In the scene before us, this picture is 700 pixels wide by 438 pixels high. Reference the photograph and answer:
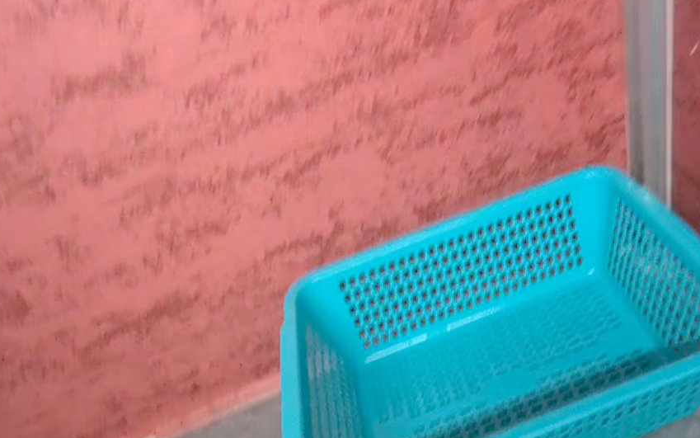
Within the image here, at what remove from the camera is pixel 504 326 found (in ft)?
1.815

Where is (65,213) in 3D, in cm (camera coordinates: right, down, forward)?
(-22.9, 0.0, 52.1)

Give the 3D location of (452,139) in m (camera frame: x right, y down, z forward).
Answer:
(0.102, -0.070, 0.544)

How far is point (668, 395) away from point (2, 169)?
535 mm

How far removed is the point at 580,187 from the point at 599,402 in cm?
25.8

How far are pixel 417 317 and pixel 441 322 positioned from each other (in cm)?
2.7

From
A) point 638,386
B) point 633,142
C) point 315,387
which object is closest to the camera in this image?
point 638,386

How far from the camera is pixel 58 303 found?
1.830 feet

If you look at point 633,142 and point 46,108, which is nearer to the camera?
point 46,108

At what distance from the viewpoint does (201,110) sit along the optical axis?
0.499m

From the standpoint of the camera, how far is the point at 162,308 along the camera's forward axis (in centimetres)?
57.5

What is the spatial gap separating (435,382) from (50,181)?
0.363 meters

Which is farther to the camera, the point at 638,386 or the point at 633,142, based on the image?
the point at 633,142

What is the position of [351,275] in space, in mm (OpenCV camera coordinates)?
(5, 54, 557)

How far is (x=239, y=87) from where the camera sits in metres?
0.496

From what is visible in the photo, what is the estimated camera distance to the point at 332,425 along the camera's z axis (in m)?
0.459

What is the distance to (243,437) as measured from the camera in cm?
57.4

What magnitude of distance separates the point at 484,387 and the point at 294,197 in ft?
0.801

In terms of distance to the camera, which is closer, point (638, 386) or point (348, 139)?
point (638, 386)

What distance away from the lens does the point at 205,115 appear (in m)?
0.501

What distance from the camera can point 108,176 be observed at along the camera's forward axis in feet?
1.682

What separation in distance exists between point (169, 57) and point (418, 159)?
0.221 metres

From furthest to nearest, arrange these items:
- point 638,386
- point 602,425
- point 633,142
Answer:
point 633,142, point 602,425, point 638,386
